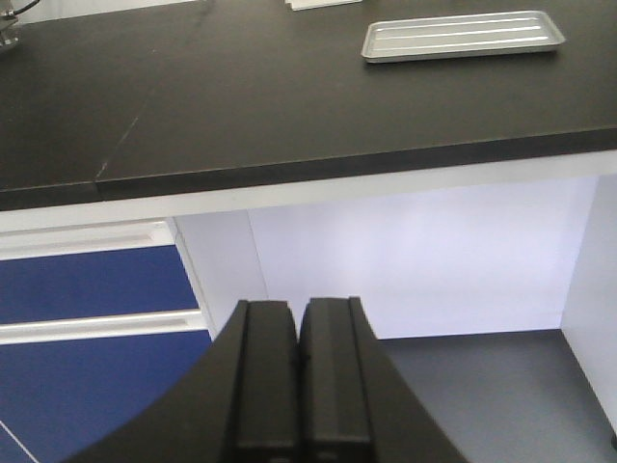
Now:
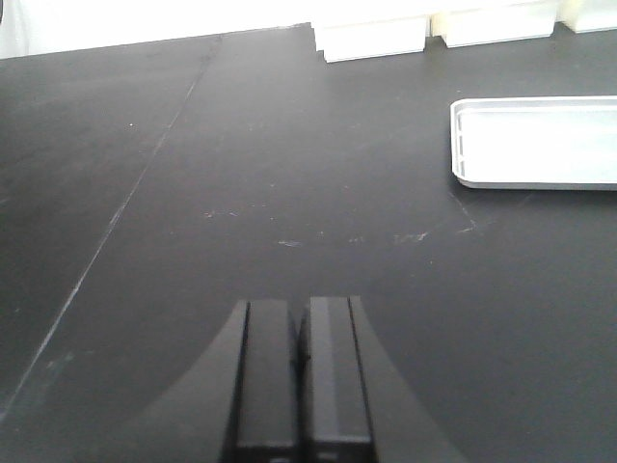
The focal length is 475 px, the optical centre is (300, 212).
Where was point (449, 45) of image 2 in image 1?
out of view
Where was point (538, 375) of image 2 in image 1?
[383, 123]
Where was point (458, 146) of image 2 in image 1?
[370, 44]
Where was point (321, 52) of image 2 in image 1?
[289, 4]
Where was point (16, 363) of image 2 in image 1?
[112, 144]
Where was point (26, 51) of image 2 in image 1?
[59, 15]
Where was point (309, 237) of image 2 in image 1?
[275, 90]
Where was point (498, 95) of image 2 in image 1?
[404, 21]
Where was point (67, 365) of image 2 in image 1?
[141, 142]
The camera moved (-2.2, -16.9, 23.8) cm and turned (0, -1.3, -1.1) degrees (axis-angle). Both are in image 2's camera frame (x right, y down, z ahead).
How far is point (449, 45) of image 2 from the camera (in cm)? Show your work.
Same point in image 1: out of view, so can't triangulate
Estimated depth: about 60.7 cm
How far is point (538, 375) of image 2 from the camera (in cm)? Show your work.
Same point in image 1: (383, 123)
Lens distortion: small
With the camera's turn undone = (383, 123) rotated by (0, 1.3, 1.1) degrees = (396, 124)
Shift in y = 124 - 375 = -251 px
Pixels from centre = 124 - 212 = -88 px
Depth = (focal length * move down - pixels from centre * move ahead) / shift = (475 * (-16.9) - (-88) * 23.8) / (-251) = (-8027.5 - (-2094.4)) / (-251) = -5933.1 / (-251) = 23.6 cm
